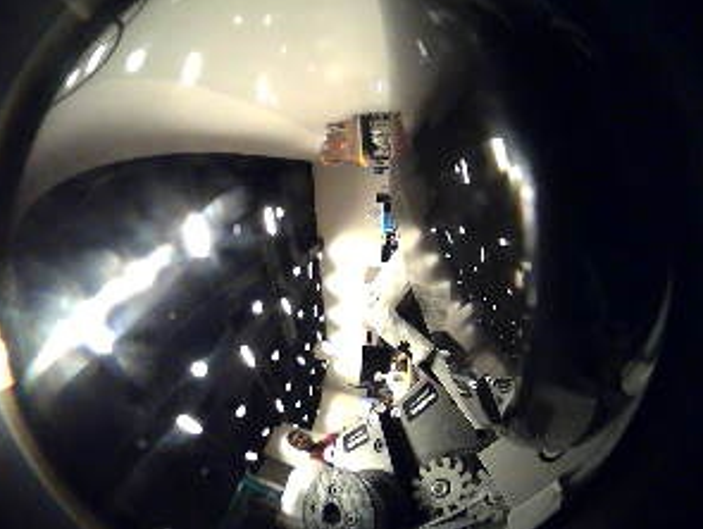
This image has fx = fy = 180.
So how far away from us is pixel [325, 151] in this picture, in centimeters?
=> 189 cm
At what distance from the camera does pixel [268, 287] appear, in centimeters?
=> 420 cm
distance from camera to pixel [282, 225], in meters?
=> 4.56 m
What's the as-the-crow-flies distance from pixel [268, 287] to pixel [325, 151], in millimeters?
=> 3477 mm
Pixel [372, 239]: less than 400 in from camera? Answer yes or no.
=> yes
